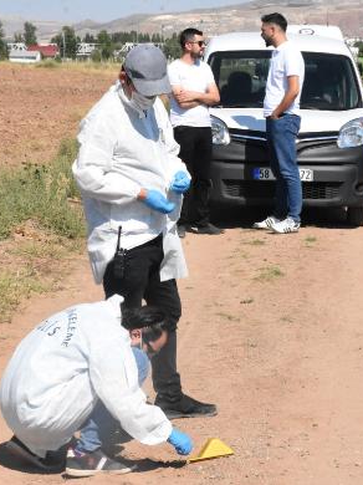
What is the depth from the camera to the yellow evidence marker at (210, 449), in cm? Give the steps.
Edge pixels: (186, 461), (234, 451)
Physical size across the line of sight ≈ 23.9 cm
Apparent size = √((234 − 186)² + (461 − 451)²) = 49 px
Focal length ≈ 1140 px
Depth = focal length × physical size / apparent size = 1140 × 23.9 / 49 = 556.0 cm
